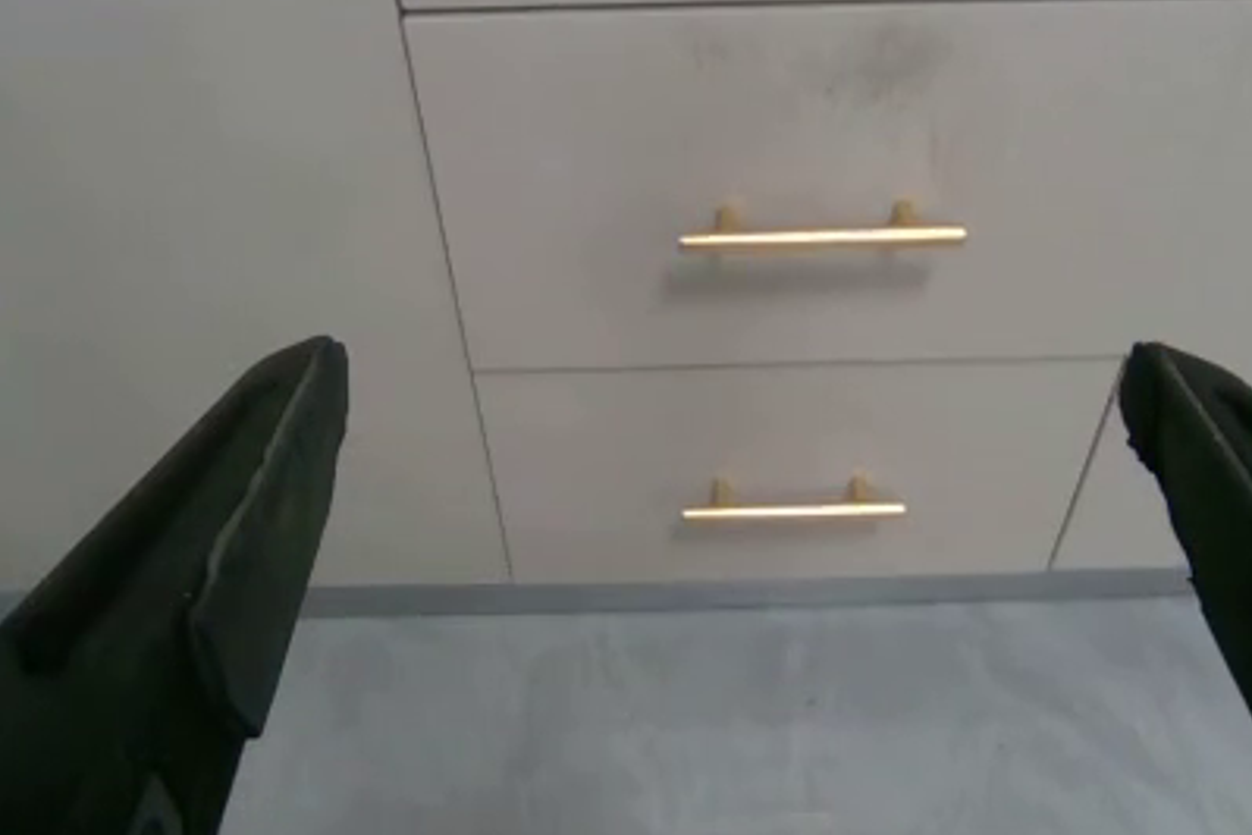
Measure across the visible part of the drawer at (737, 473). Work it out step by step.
Physical span ≈ 41.4 cm
Endpoints: (496, 479), (1079, 466)
Apparent span = √((1079 - 496)² + (479 - 466)²) = 583 px
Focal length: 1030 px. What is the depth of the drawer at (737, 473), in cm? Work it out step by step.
Distance from the camera = focal length · physical span / apparent span = 1030 · 41.4 / 583 = 73.1 cm
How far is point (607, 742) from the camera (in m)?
0.715
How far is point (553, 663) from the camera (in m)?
0.759
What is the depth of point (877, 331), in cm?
63.5
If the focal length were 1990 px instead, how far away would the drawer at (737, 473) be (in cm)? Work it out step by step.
Distance from the camera = focal length · physical span / apparent span = 1990 · 41.4 / 583 = 141.3 cm
